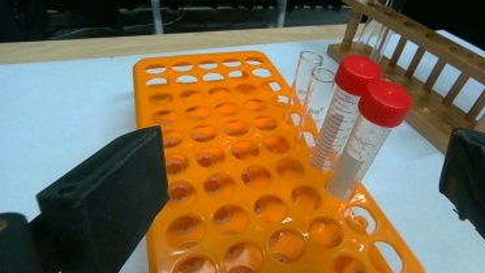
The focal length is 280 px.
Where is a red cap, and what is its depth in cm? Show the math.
Position in the image: (360, 71)
Opposite edges: (338, 65), (370, 81)
Apparent span = √((370 − 338)² + (81 − 65)²) = 36 px
Actual span ≈ 1.7 cm
Depth = focal length × actual span ÷ apparent span = 280 × 1.7 ÷ 36 = 13.2 cm
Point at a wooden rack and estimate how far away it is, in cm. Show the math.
Position in the image: (434, 116)
Opposite edges: (407, 120), (449, 41)
Apparent span = √((449 − 407)² + (120 − 41)²) = 89 px
Actual span ≈ 8.9 cm
Depth = focal length × actual span ÷ apparent span = 280 × 8.9 ÷ 89 = 28.0 cm
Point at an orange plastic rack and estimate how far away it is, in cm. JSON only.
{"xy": [252, 225], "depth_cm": 14.6}
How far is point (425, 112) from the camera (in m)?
0.309
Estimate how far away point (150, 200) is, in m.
0.079
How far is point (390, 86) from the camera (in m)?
0.126
